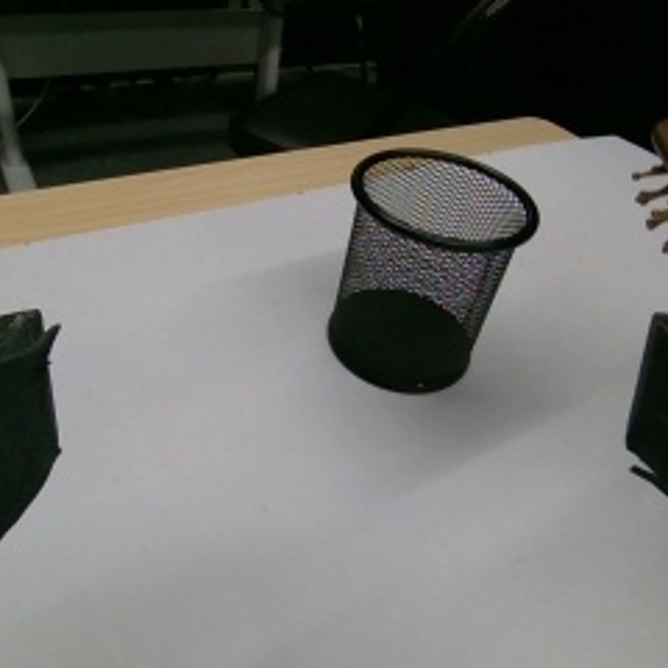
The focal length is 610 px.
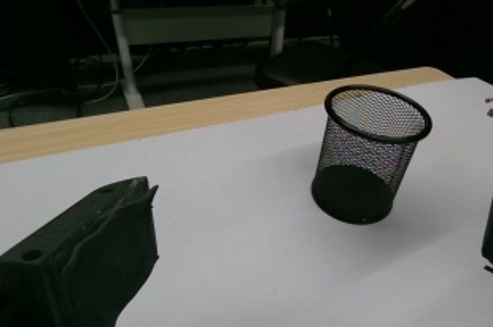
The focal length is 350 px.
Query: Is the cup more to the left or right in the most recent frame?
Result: Right
